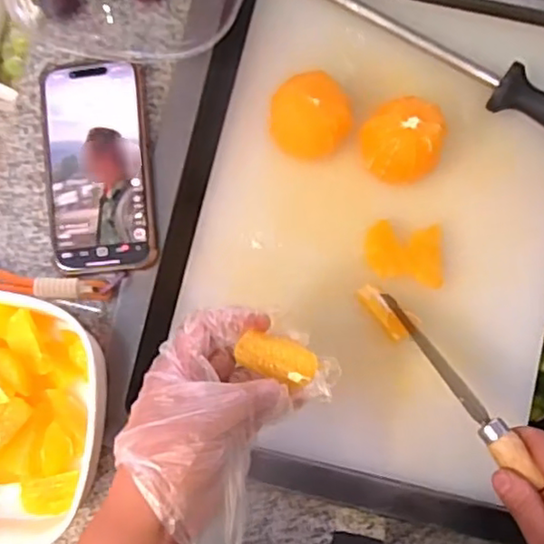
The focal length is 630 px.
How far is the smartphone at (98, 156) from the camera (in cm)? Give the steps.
Opposite edges: (88, 61), (106, 273)
Real size across the view ≈ 15.4 cm
Apparent size = √((106 - 88)² + (273 - 61)²) = 213 px
Distance = focal length × real size / apparent size = 630 × 15.4 / 213 = 45.5 cm
